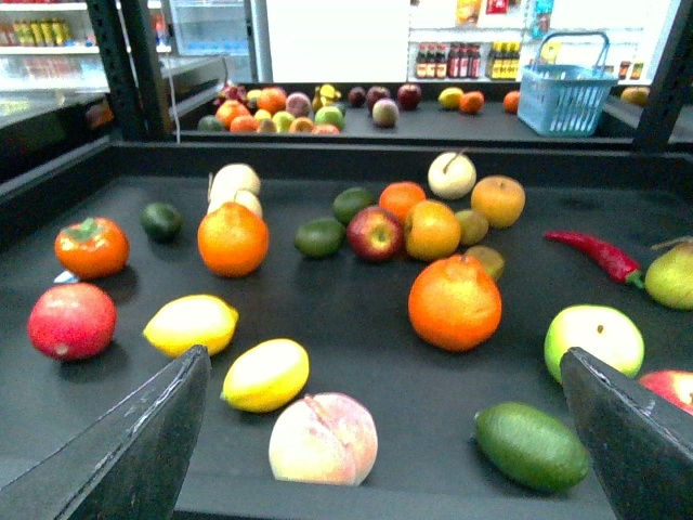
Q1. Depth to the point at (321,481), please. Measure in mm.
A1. Maybe 289mm.

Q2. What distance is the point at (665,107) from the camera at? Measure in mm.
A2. Its depth is about 867mm.

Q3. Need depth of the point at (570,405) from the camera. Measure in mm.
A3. Looks like 97mm.

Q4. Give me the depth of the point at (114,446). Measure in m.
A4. Estimated at 0.067m.

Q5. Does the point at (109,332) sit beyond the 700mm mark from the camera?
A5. No.

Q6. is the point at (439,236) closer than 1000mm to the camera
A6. Yes.

